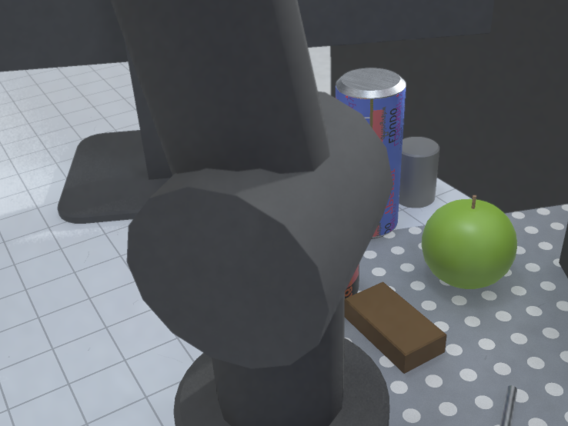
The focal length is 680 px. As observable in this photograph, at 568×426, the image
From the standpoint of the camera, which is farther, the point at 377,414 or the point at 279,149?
the point at 377,414

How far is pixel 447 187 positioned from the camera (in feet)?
2.11

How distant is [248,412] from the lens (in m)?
0.35

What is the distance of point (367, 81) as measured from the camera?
0.52 m

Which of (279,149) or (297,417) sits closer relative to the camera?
(279,149)

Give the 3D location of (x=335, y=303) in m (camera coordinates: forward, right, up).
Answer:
(0.291, 0.022, -0.039)

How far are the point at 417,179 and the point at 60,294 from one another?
0.31m

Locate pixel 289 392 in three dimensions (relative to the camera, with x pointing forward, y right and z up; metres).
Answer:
(0.342, 0.003, -0.090)

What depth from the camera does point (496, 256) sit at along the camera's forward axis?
479 millimetres

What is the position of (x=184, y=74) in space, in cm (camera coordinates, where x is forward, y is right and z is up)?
(25.8, -3.8, 5.3)

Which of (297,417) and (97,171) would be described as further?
(97,171)

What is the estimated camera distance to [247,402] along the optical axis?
1.151 ft

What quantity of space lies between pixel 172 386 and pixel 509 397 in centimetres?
21.3

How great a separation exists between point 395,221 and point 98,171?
0.987 ft

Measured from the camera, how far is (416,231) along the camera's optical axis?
58.3 cm

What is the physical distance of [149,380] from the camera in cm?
45.4

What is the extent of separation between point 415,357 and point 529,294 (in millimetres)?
120

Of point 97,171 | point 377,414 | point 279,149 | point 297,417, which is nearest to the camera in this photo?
point 279,149

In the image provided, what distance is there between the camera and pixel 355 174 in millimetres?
310

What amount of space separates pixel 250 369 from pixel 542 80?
0.75 meters

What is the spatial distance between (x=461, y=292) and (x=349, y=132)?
239 mm

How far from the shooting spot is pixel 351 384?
1.298 ft

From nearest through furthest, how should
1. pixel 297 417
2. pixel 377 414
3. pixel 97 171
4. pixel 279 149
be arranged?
1. pixel 279 149
2. pixel 297 417
3. pixel 377 414
4. pixel 97 171
